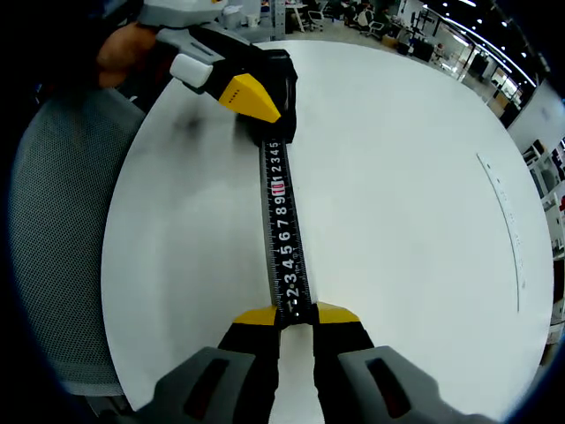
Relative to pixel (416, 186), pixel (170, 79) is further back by eleven centimetres.
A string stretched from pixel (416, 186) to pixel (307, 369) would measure twenty centimetres.
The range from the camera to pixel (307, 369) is eleven centimetres.
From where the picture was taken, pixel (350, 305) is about thirteen centimetres away.
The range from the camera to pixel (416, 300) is thirteen centimetres.
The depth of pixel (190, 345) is eleven centimetres.
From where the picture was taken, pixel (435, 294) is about thirteen centimetres away.
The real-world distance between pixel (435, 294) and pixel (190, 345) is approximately twenty-two centimetres.
